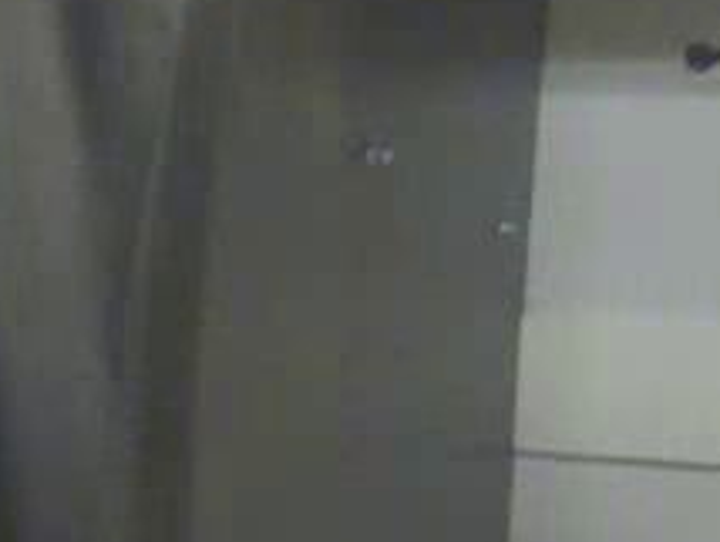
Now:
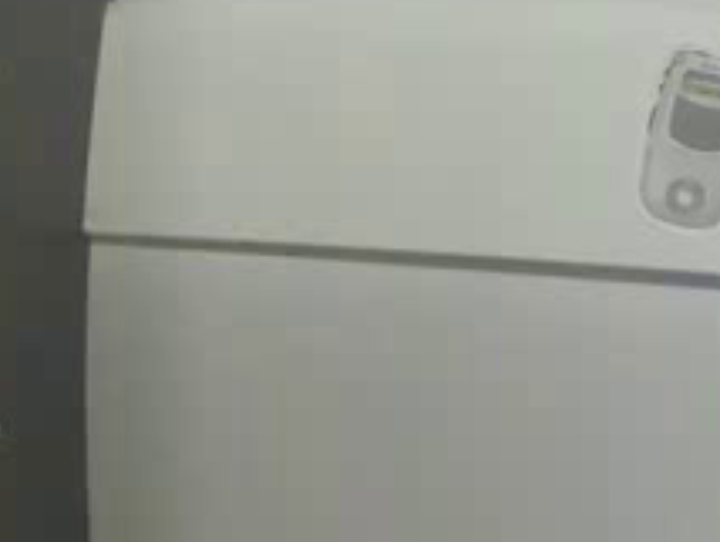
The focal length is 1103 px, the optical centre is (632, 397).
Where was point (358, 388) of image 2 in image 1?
[688, 539]
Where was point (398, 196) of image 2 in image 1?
[711, 431]
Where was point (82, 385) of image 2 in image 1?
[506, 538]
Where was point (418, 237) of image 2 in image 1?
out of view
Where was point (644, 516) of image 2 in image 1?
out of view
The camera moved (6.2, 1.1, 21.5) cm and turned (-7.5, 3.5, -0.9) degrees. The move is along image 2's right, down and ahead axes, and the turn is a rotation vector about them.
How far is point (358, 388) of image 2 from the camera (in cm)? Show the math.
Same point in image 1: (688, 539)
Lens distortion: too large to triangulate
Depth ≈ 26.7 cm
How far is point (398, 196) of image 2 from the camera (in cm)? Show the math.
Same point in image 1: (711, 431)
Lens distortion: too large to triangulate
Depth ≈ 25.9 cm
